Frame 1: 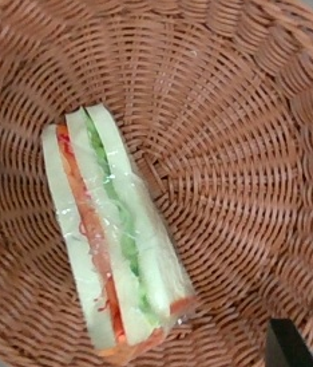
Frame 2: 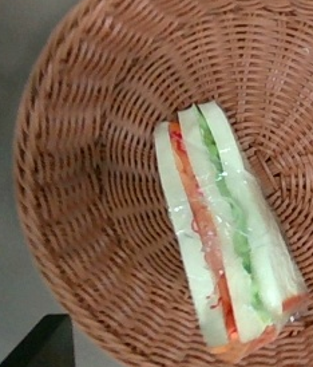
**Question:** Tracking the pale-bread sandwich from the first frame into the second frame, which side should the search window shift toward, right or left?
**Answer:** right

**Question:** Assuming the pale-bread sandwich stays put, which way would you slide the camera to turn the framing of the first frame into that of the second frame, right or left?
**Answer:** left

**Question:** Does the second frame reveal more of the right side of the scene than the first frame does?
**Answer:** no

